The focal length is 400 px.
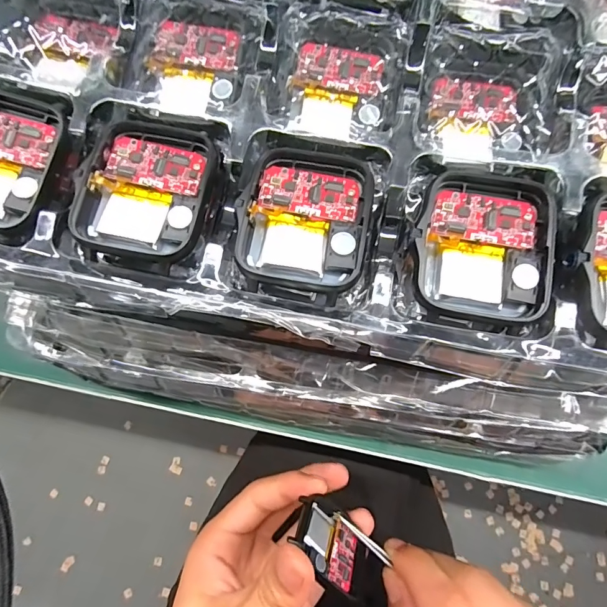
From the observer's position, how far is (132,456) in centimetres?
88.7

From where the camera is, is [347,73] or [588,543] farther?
[588,543]

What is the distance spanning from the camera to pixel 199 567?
21.1cm

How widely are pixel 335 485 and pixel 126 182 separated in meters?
0.196

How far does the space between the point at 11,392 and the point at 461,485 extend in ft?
3.394

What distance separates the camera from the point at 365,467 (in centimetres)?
29.0

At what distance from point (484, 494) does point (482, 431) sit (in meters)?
0.859

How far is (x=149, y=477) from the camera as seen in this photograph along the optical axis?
890 millimetres

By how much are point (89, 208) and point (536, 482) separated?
0.241 metres

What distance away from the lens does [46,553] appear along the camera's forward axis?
2.665 ft

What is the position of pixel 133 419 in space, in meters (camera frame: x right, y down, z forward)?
(-0.384, 0.262, 0.903)

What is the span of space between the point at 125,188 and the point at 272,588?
17.7cm

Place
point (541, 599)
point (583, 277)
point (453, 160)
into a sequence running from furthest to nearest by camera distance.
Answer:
point (541, 599) → point (453, 160) → point (583, 277)

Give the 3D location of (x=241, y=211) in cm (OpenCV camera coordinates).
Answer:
(-1.8, -2.7, 11.7)

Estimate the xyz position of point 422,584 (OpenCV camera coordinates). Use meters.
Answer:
(0.056, 0.132, 0.188)

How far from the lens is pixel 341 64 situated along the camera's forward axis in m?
0.142

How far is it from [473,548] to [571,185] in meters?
0.962

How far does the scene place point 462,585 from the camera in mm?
190

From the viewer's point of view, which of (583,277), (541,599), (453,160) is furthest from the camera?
(541,599)

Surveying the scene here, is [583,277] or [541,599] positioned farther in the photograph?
[541,599]

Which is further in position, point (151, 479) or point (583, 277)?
point (151, 479)

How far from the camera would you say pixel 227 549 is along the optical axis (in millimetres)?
215

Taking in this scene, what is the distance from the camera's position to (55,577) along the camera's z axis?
815 millimetres
